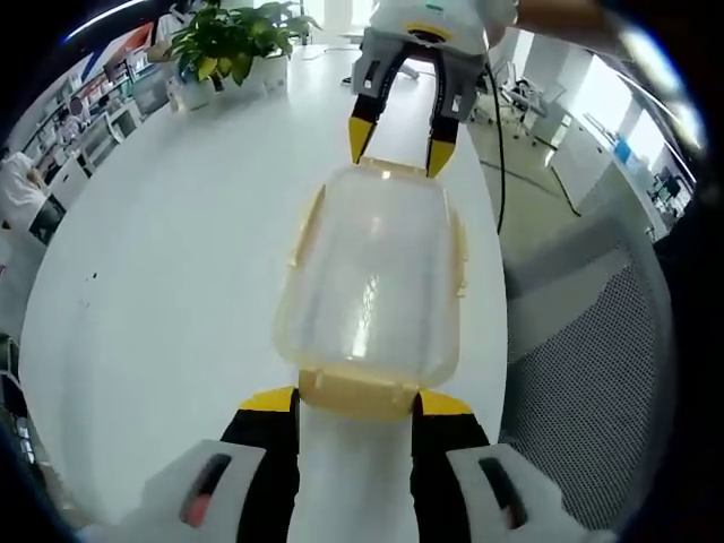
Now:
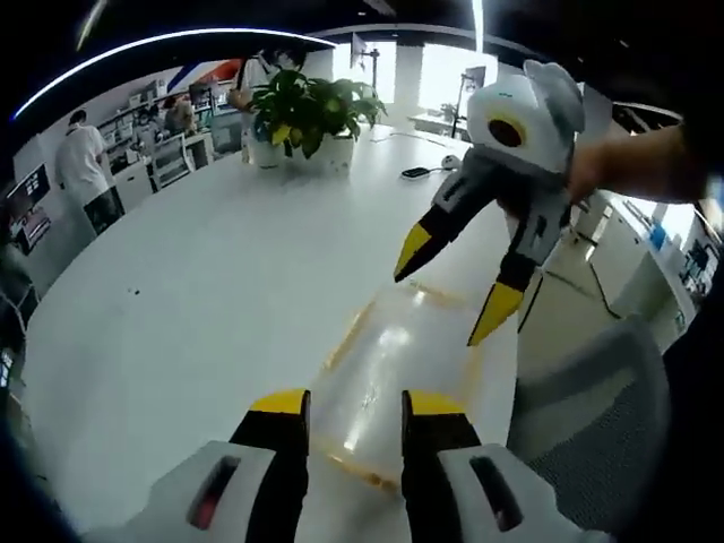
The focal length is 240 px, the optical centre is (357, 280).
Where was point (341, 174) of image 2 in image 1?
[277, 92]
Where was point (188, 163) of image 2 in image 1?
[117, 137]
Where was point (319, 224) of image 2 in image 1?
[262, 141]
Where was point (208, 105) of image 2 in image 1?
[126, 76]
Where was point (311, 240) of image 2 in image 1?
[256, 157]
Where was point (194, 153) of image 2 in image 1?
[120, 126]
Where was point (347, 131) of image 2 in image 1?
[279, 51]
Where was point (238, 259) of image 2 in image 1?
[184, 199]
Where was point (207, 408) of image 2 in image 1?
[190, 365]
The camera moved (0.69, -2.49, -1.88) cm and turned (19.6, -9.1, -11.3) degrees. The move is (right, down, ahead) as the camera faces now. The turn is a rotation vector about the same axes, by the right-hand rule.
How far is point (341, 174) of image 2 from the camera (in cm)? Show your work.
In image 1: (277, 92)
Lens distortion: too large to triangulate
Depth: about 64.8 cm
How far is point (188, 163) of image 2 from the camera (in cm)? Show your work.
In image 1: (117, 137)
Lens distortion: too large to triangulate
Depth: about 215.8 cm
